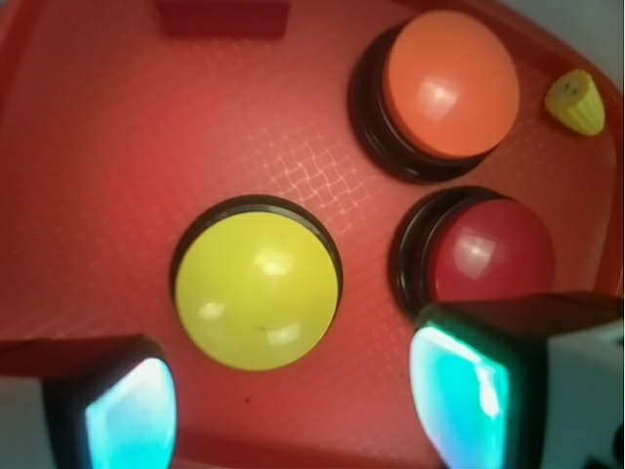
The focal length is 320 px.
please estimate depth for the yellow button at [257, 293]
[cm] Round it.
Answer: ~14 cm
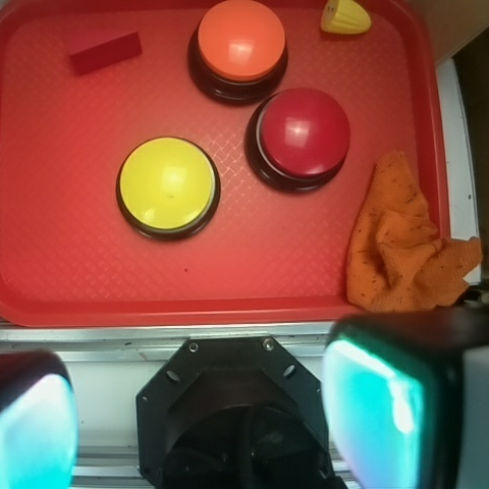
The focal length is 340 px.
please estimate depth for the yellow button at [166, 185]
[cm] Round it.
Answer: ~25 cm
